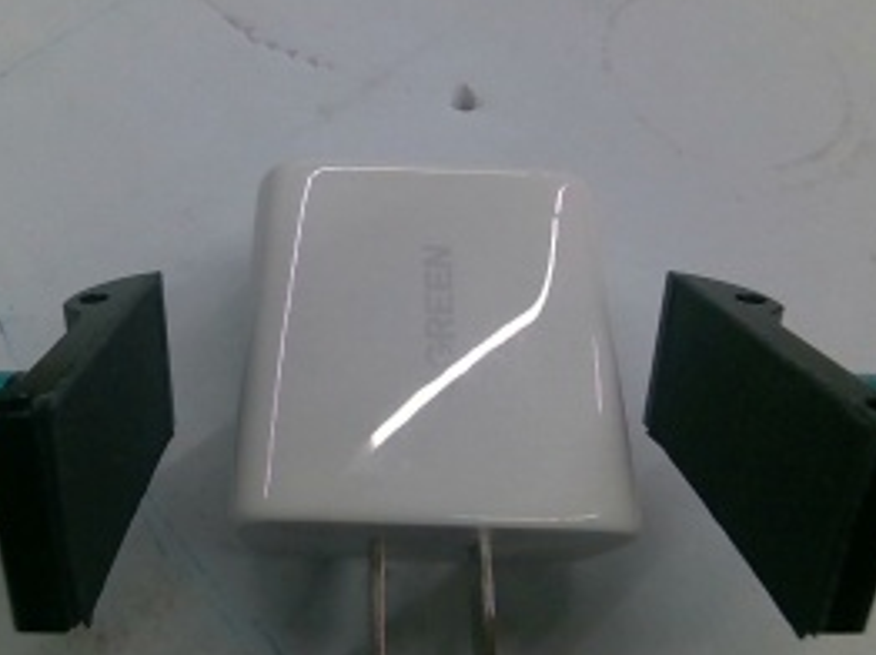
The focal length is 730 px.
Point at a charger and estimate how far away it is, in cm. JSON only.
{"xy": [432, 446], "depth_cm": 8.3}
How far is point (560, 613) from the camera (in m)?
0.099
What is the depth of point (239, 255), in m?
0.122
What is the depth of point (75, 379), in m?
0.067
